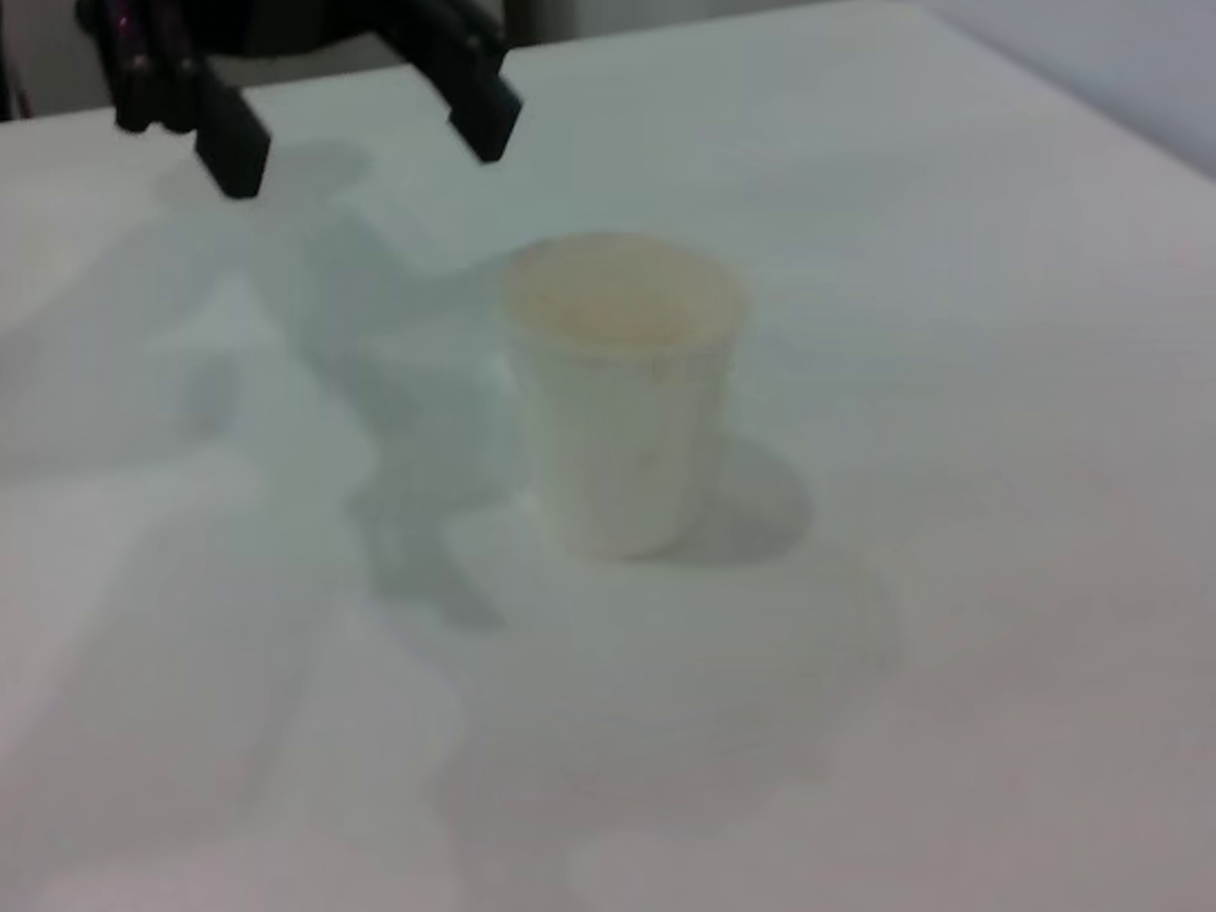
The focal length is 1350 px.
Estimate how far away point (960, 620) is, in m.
0.388
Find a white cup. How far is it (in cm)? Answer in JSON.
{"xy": [622, 320], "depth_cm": 41.8}
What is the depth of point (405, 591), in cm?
40.5
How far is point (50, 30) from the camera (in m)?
1.970
